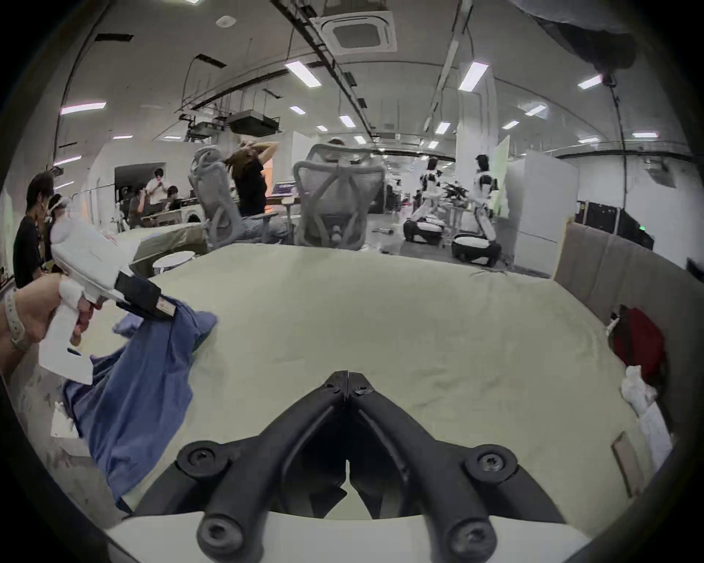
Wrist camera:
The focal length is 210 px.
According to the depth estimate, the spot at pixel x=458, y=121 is 459 cm from the camera.
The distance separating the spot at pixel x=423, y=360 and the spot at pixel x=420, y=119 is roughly 850 cm.
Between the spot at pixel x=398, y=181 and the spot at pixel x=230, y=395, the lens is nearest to the spot at pixel x=230, y=395.
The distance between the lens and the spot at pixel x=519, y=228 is 225 cm.
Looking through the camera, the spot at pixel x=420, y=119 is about 585 cm away.
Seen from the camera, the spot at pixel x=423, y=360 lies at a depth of 38 cm.
